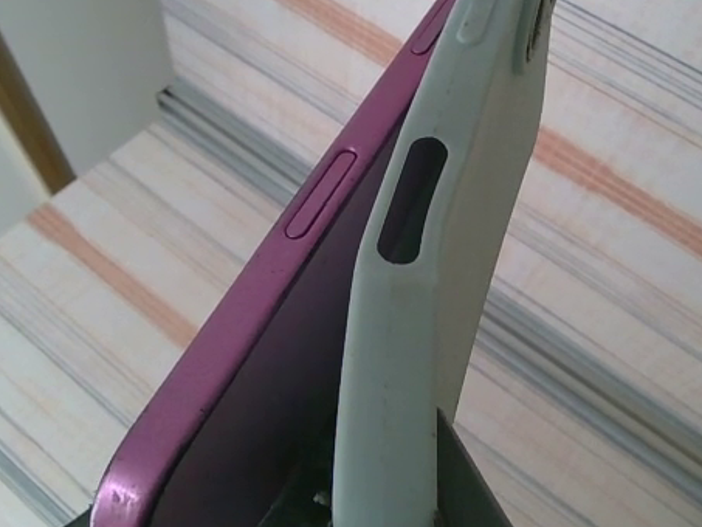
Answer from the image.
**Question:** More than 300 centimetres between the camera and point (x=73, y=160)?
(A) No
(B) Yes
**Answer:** A

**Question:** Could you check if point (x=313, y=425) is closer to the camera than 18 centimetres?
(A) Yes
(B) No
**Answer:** A

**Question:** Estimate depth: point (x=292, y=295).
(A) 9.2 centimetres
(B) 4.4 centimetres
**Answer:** A

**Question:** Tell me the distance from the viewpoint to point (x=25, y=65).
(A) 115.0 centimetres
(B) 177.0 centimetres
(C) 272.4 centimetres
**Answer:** B

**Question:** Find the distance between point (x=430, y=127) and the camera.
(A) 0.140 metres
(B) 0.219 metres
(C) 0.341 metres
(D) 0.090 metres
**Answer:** D

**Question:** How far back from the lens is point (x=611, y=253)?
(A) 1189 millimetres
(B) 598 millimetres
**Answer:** B

